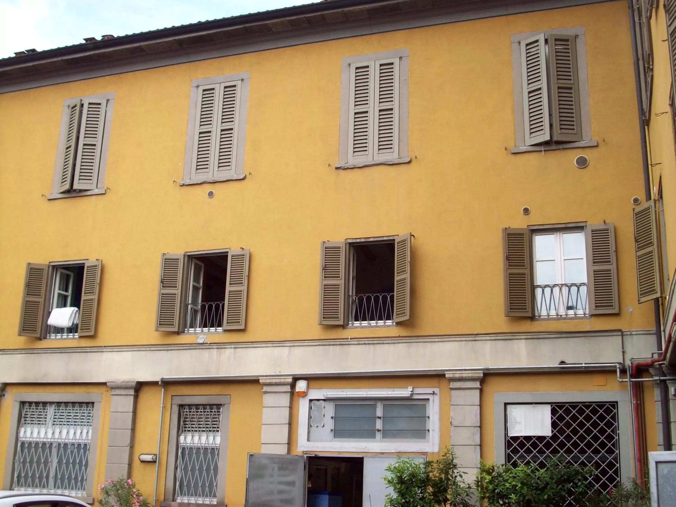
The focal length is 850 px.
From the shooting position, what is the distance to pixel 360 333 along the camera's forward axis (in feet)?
47.4

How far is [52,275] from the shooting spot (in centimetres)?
1716

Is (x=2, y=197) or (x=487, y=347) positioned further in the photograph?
(x=2, y=197)

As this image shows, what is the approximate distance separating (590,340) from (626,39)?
203 inches

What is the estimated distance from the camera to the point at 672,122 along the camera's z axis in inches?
391

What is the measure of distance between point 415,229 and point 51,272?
7535 millimetres

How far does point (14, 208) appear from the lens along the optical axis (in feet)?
58.7

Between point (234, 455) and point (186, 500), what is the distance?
1.22 m

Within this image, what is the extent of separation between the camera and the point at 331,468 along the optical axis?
16078mm

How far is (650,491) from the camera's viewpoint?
973 centimetres

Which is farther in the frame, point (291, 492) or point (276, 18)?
point (276, 18)

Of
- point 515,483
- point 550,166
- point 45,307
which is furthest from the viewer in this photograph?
point 45,307

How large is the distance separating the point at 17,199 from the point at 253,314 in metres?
6.28

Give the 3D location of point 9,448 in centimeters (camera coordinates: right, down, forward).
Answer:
(-624, 370, 1622)

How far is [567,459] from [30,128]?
12860mm

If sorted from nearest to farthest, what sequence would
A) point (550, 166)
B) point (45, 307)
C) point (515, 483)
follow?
1. point (515, 483)
2. point (550, 166)
3. point (45, 307)

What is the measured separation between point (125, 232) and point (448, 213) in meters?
6.40

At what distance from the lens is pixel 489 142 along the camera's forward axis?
1462cm

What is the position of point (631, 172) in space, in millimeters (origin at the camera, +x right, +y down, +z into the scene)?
(4692, -1301, 13656)

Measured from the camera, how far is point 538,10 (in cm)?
1501

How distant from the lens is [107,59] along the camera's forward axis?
17.8m

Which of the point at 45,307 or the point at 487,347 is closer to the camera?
the point at 487,347

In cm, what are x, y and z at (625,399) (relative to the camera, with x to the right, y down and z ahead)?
(428, 218, 1275)
